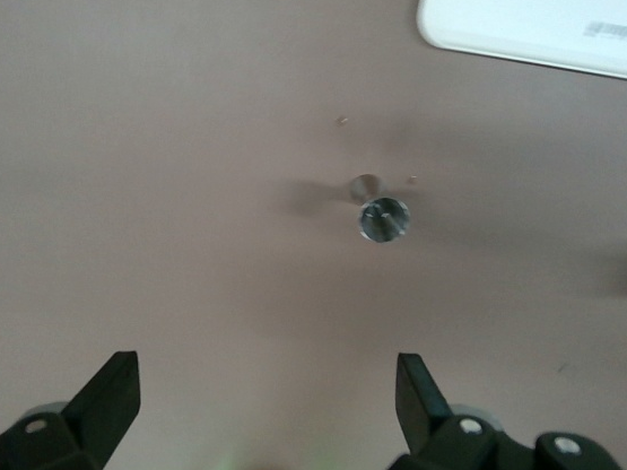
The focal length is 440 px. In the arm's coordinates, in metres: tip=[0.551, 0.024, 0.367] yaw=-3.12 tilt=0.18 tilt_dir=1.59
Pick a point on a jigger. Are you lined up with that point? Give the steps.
Jigger: at (382, 217)
Where the gripper would land: (286, 182)
Gap right in the picture ≈ 0.097 m
Gap up in the picture ≈ -0.017 m
Picture right, in the arm's axes = (cos(yaw), sin(yaw)) = (cos(-3.12), sin(-3.12)) = (-1.000, -0.022)
Picture up, in the arm's axes = (-sin(yaw), cos(yaw)) = (0.022, -1.000)
Move = gap right · picture right + gap up · picture up = 0.097 · (-1.000, -0.022) + (-0.017) · (0.022, -1.000) = (-0.097, 0.015) m
New position = tip + move = (0.551, 0.024) + (-0.097, 0.015) = (0.454, 0.039) m
Length of the move = √((-0.097)² + 0.015²) = 0.098 m
Lined up (within 0.02 m)? 0.098 ≥ 0.02, so no
